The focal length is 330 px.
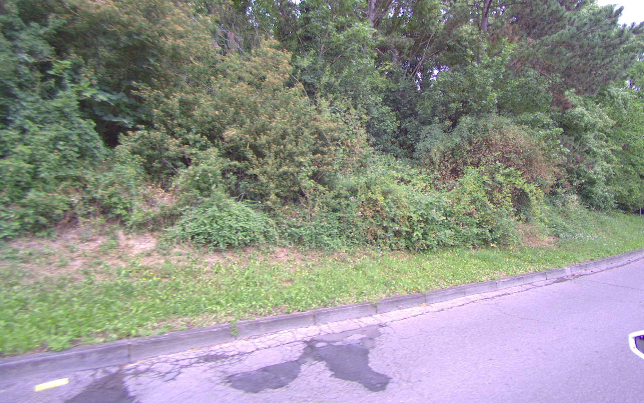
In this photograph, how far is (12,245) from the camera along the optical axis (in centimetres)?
408

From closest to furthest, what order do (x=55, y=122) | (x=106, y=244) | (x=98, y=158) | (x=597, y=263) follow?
(x=106, y=244), (x=55, y=122), (x=98, y=158), (x=597, y=263)

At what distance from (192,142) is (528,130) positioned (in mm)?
9858

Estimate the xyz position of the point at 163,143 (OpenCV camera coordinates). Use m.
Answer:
(-3.23, -1.16, 6.65)

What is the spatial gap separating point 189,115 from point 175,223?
226cm

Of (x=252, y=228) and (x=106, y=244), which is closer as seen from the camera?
(x=106, y=244)

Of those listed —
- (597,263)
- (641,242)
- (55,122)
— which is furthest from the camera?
(641,242)

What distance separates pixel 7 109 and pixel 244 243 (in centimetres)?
401

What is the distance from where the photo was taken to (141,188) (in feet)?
19.1

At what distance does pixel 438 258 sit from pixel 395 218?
3.79ft

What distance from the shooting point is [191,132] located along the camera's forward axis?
6.57 meters

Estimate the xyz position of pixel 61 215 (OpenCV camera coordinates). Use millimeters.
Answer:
(-3860, 163, 4847)

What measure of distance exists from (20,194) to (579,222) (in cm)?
1741

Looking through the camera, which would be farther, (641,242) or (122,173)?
(641,242)

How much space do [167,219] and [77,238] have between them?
4.03 ft

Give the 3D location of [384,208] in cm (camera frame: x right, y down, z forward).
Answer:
(126, 10, 690)

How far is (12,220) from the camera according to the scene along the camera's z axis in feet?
14.7

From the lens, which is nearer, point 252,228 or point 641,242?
point 252,228

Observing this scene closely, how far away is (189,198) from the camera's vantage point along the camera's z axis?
219 inches

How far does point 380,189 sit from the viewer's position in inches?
295

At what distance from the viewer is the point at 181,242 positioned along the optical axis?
512cm

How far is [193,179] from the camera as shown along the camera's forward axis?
575 cm

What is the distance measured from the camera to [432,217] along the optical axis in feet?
25.5
